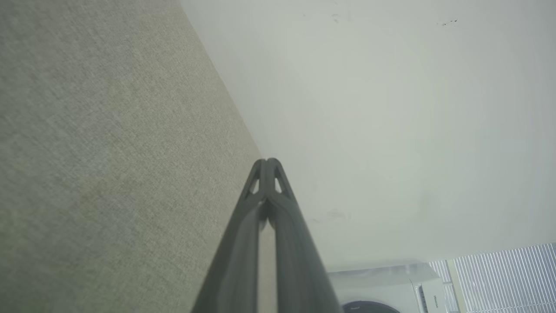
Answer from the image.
Question: how far past the surface at (136, 280) is the surface at (209, 27), depth-wise
Measure in mm. Reply in plain English.
Answer: With the surface at (136, 280) set to zero depth, the surface at (209, 27) sits at 393 mm.

Question: Estimate depth: the surface at (229, 133). Measure in mm. Reply in plain English.
Answer: Seen from the camera, the surface at (229, 133) lies at a depth of 325 mm.

Question: From the camera's point of view, how much farther is the surface at (455, 138) than the surface at (469, 76), in mm? Reply in plain English.
Answer: The front-to-back separation from the surface at (469, 76) back to the surface at (455, 138) is 109 mm.

Question: How far is the surface at (484, 121) from where the picture was taken, in mm? Reply in plain English.
Answer: The surface at (484, 121) lies at roughly 591 mm from the camera.

Question: Along the viewing direction, how far away is the surface at (416, 134), in mm? Reply in plain English.
Answer: Looking through the camera, the surface at (416, 134) is about 656 mm away.

Question: Checking: how far is the surface at (469, 76) from the surface at (209, 27), in mm? Reply in plain English.
Answer: The actual distance between the surface at (469, 76) and the surface at (209, 27) is close to 679 mm.

Question: How much is the distance from the surface at (455, 138) to the surface at (229, 133), in mm? Reply in plain English.
Answer: The real-world distance between the surface at (455, 138) and the surface at (229, 133) is approximately 694 mm.

